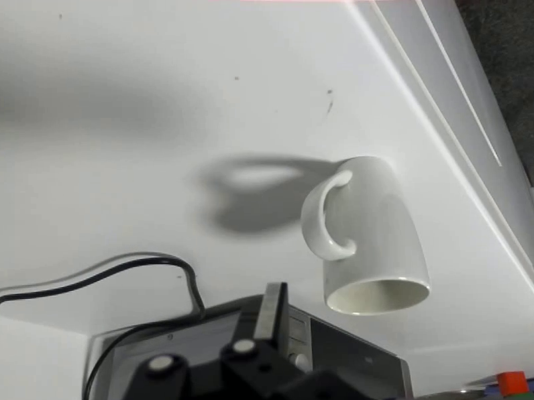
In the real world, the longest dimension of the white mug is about 11 cm.
